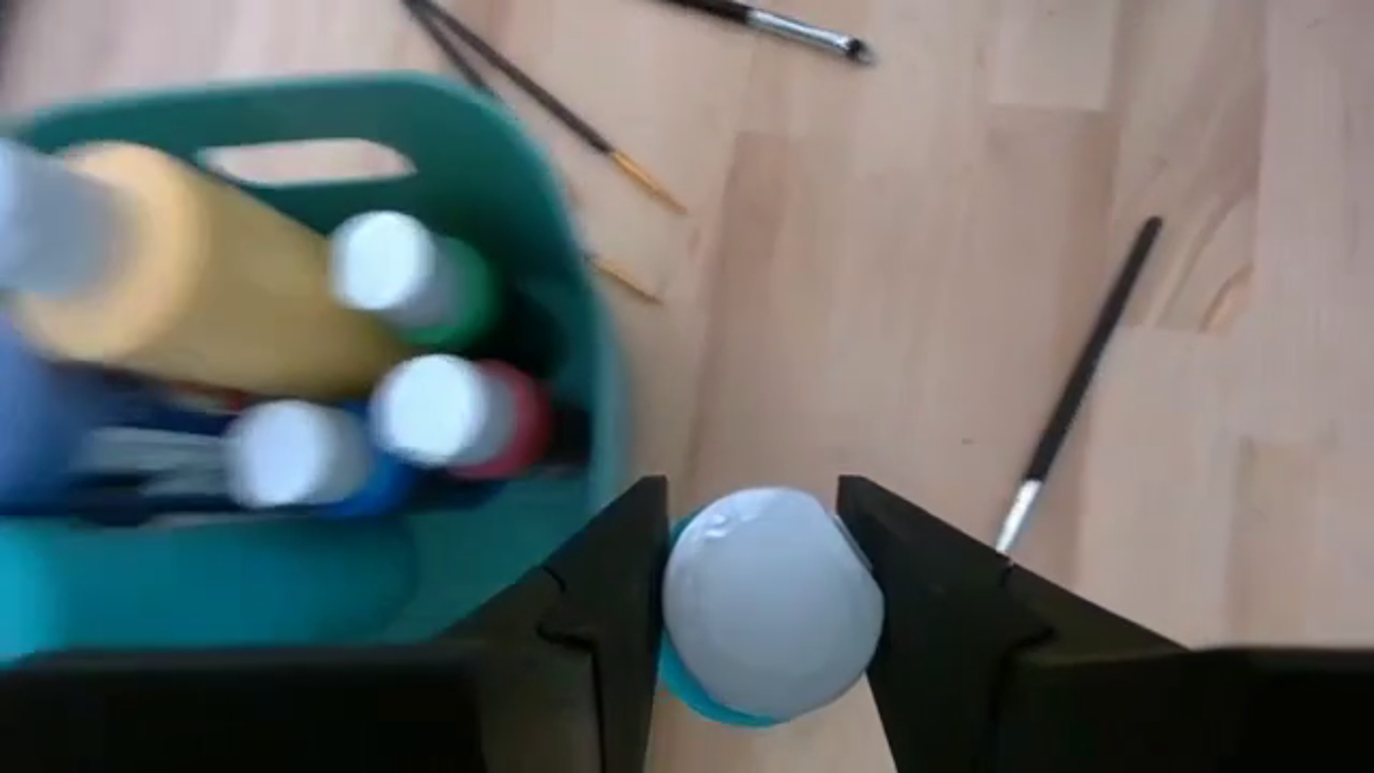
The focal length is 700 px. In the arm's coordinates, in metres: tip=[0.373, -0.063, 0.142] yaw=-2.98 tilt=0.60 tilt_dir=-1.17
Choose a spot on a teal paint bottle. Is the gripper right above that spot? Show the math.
Teal paint bottle: at (767, 606)
Where the gripper would land: (757, 513)
Gap right in the picture ≈ 0.003 m
Gap up in the picture ≈ -0.013 m
Picture right, in the arm's axes = (cos(yaw), sin(yaw)) = (cos(-2.98), sin(-2.98)) = (-0.987, -0.161)
Picture up, in the arm's axes = (-sin(yaw), cos(yaw)) = (0.161, -0.987)
Move = gap right × picture right + gap up × picture up = 0.003 × (-0.987, -0.161) + (-0.013) × (0.161, -0.987) = (-0.005, 0.012) m
Goal = tip + move = (0.373, -0.063) + (-0.005, 0.012) = (0.368, -0.051) m
Length of the move = √((-0.005)² + 0.012²) = 0.013 m
Lined up (within 0.02 m)? 0.013 < 0.02, so yes
